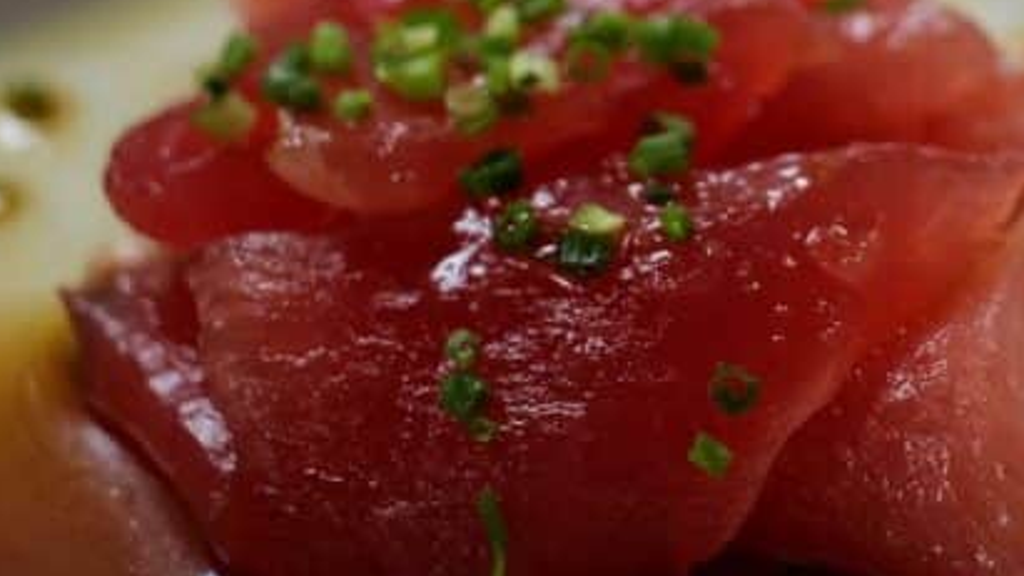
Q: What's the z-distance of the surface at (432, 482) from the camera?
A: 20.5 centimeters
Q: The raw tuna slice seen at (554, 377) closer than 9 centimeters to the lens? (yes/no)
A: no
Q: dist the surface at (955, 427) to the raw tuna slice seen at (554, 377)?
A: 2.6 centimeters
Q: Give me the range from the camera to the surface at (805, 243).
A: 21.0 centimeters
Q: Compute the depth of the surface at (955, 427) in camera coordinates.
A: 20.8 centimeters
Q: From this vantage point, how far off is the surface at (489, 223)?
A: 21.4 centimeters
